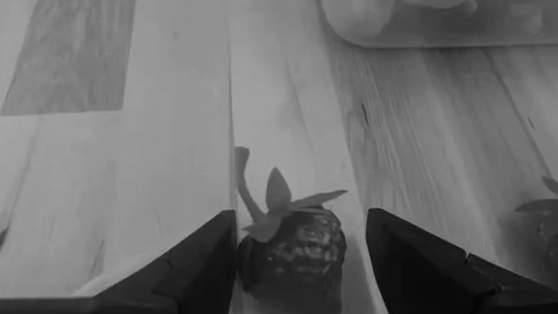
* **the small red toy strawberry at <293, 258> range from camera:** 9.2 cm
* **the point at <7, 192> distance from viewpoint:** 12.0 cm
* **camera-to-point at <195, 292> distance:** 6.5 cm
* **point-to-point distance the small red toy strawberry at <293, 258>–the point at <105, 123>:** 9.2 cm
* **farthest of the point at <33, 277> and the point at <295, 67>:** the point at <295, 67>
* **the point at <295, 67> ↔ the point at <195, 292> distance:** 11.5 cm
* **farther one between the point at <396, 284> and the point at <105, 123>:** the point at <105, 123>
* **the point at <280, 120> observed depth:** 14.3 cm
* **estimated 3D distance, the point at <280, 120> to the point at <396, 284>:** 7.8 cm
